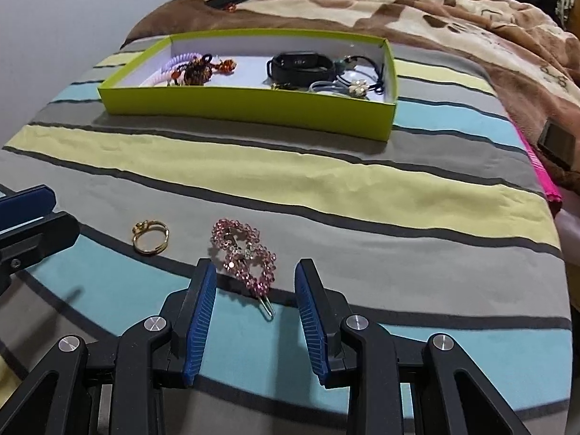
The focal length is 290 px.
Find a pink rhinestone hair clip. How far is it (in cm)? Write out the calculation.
Pixel: (227, 230)
Opposite edges: (234, 277), (270, 252)
Apparent size = sqrt((270 - 234)**2 + (277 - 252)**2) = 44 px
Physical size ~ 2.2 cm
Distance from the camera = focal length * physical size / apparent size = 290 * 2.2 / 44 = 14.5 cm
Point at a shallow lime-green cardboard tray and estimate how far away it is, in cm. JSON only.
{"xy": [288, 108], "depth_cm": 20.8}
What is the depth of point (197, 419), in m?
0.097
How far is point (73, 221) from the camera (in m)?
0.123
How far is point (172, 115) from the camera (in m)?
0.254
